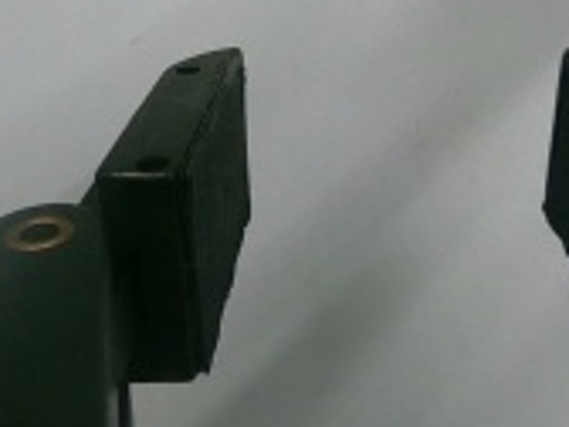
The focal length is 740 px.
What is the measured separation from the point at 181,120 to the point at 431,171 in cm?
7.6

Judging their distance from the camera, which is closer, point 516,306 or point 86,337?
point 86,337

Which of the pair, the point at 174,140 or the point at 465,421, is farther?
the point at 465,421

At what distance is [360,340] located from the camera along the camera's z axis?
0.443 feet

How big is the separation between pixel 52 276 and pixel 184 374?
0.02m

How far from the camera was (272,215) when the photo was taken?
14.3cm

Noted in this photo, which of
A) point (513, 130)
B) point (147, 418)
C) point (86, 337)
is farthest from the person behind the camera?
point (513, 130)

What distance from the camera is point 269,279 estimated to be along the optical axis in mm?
139

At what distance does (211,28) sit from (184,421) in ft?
0.26

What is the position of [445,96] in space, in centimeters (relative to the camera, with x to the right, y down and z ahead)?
(3.4, -2.5, 15.3)

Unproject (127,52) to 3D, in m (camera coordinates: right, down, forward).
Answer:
(-0.033, -0.034, 0.156)

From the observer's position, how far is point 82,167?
0.479 ft

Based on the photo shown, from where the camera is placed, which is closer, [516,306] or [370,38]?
[516,306]

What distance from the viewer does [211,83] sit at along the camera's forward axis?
0.305 feet

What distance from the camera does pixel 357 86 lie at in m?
0.15

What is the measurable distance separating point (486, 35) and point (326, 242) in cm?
6.1

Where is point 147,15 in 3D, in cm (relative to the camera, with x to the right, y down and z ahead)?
(-2.9, -4.3, 15.9)

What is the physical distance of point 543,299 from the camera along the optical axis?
13.8 centimetres

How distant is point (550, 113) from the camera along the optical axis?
6.02 inches

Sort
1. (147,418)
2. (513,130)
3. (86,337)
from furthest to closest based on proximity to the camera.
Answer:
(513,130) → (147,418) → (86,337)

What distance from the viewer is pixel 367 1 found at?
0.530 ft

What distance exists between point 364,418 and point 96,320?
78 mm

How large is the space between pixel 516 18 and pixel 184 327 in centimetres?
11.7
